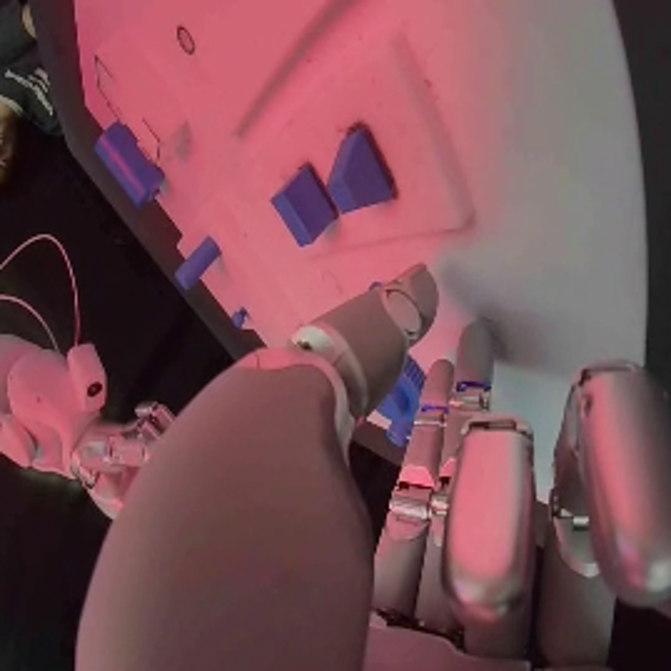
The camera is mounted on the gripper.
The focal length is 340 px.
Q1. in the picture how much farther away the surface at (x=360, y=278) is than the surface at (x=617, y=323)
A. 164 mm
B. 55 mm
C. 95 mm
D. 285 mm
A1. C

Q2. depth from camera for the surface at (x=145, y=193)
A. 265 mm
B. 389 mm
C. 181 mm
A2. A

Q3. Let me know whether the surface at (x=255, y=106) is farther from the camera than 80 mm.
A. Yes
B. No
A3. A

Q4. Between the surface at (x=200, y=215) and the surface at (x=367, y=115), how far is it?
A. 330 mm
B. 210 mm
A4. B

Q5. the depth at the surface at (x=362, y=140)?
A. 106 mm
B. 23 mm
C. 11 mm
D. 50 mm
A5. A

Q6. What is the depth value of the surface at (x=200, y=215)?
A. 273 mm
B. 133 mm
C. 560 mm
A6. A

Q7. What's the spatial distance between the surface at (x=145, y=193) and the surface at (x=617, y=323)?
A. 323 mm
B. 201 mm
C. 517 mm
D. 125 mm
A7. A

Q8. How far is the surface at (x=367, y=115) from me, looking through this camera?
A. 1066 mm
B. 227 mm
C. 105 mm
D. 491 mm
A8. C

